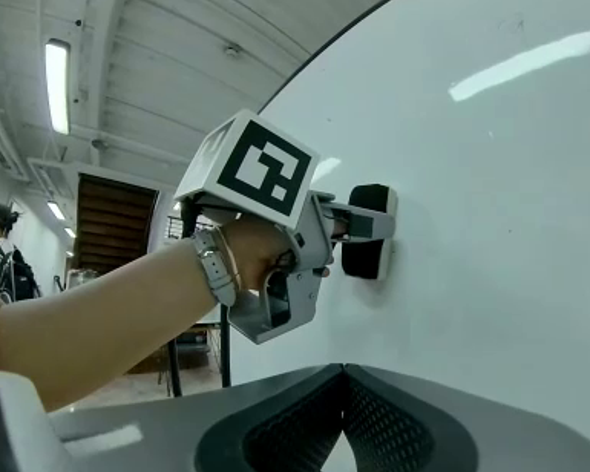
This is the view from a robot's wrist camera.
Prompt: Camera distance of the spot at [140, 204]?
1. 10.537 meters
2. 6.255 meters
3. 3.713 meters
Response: 3

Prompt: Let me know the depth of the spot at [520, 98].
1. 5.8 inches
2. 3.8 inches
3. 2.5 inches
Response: 1

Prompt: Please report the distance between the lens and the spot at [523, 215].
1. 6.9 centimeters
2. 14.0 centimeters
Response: 2

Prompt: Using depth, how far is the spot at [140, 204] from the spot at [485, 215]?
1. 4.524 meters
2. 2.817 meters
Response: 1

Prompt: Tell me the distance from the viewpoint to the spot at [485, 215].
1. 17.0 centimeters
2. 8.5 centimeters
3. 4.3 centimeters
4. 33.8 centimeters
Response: 1

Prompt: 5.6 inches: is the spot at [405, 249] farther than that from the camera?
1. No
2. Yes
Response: 2

